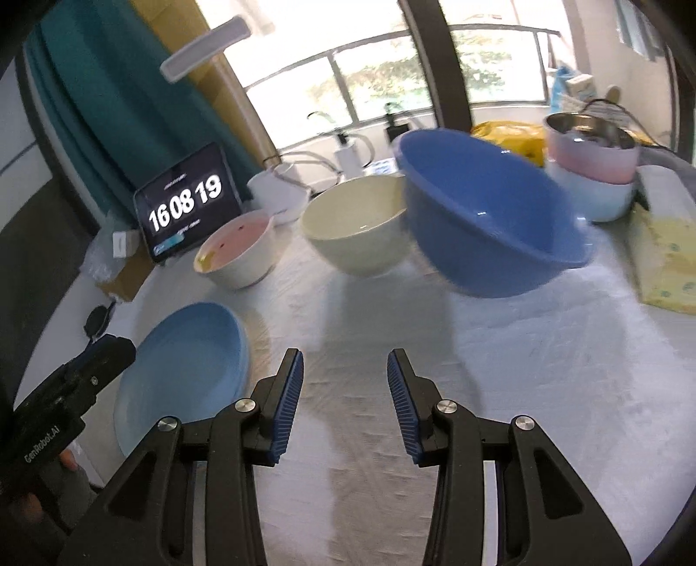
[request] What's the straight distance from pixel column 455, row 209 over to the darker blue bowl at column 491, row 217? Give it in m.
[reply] approx. 0.132m
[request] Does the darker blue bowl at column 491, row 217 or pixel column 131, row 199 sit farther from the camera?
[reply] pixel column 131, row 199
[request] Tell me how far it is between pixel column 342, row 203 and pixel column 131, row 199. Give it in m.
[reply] approx. 0.620m
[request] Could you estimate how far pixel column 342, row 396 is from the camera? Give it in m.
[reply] approx. 0.191m
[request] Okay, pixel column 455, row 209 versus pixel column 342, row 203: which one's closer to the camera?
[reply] pixel column 455, row 209
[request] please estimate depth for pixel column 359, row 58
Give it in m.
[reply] approx. 1.326m
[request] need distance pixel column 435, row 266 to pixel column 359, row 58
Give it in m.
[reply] approx. 1.888m
